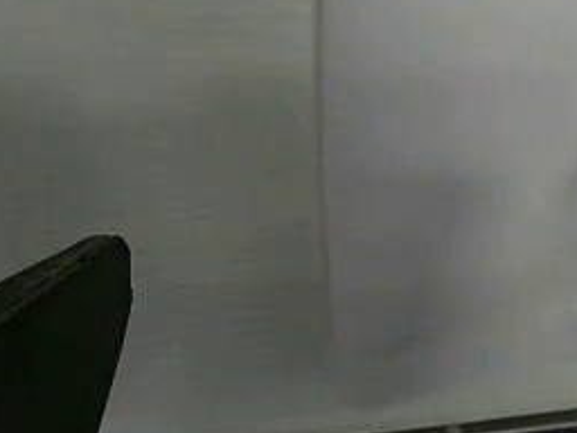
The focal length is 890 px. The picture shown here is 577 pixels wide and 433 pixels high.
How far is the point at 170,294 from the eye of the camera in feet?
0.678

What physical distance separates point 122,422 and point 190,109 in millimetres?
84

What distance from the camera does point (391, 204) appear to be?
0.202 metres

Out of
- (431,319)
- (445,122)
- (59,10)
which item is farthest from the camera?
(431,319)

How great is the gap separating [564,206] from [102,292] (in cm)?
11.6

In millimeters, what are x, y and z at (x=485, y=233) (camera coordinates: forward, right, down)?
(210, 48, 4)

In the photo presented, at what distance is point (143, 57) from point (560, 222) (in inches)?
4.17

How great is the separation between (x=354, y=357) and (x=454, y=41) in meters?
0.085

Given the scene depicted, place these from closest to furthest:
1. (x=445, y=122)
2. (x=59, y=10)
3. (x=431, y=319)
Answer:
(x=59, y=10) → (x=445, y=122) → (x=431, y=319)

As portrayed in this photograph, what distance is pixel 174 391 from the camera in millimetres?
222

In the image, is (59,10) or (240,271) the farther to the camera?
(240,271)

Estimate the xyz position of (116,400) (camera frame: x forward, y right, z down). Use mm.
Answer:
(220, -40, 43)

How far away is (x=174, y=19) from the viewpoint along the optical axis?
0.174 metres

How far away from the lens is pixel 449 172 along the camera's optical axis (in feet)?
0.655

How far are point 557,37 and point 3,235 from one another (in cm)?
12.5

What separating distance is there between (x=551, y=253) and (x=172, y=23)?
10.8 cm

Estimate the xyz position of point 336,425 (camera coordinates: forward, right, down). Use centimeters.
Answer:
(23.5, 1.3, 5.4)

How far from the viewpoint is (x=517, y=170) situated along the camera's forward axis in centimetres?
20.2

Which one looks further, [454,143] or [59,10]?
[454,143]

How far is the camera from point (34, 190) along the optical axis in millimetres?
189

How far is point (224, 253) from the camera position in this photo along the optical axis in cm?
20.3

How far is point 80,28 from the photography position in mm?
173
